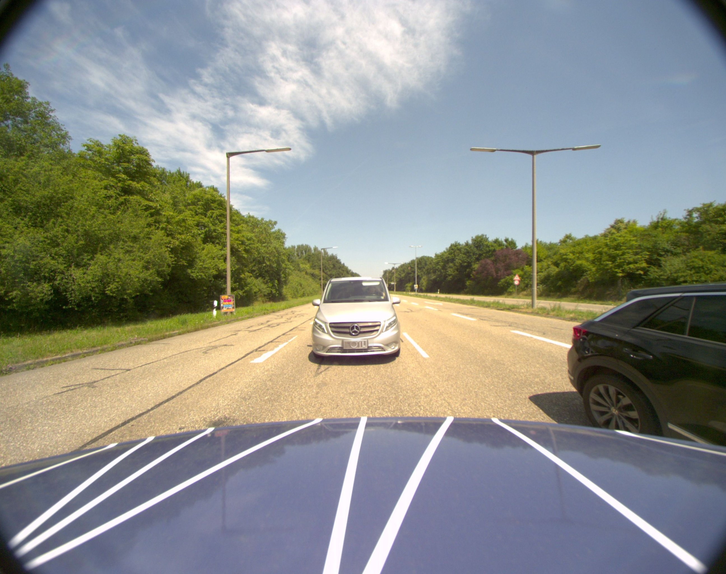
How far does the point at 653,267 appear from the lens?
22839 mm

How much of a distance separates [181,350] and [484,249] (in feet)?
168

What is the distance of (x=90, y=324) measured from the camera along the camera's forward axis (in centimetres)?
1165

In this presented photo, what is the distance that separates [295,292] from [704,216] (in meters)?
46.6

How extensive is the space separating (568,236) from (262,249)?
170 ft

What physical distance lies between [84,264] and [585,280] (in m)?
40.1

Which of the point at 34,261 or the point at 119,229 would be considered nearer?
the point at 34,261

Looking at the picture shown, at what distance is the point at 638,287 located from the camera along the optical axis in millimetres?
23643

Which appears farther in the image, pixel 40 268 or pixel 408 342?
pixel 40 268

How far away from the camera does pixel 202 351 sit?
277 inches

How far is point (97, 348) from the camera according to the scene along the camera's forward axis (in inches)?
267

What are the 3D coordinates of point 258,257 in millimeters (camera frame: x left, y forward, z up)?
(12720, 30573, 3816)

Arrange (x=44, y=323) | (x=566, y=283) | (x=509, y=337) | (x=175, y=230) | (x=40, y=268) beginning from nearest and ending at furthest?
(x=509, y=337)
(x=40, y=268)
(x=44, y=323)
(x=175, y=230)
(x=566, y=283)

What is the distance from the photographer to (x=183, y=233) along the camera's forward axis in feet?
47.4

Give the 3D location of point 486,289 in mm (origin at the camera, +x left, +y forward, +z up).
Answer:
(-23643, 49153, -27)

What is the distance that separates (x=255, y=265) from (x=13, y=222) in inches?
918

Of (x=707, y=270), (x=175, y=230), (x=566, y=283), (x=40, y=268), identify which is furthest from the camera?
(x=566, y=283)

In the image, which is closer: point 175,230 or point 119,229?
point 119,229

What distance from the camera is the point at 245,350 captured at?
714cm

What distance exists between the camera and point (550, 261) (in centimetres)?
3629

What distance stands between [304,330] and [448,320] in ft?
22.6

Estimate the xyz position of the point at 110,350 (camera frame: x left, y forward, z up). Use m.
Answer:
(6.88, 6.90, -1.64)

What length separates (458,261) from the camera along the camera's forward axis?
56.0 m
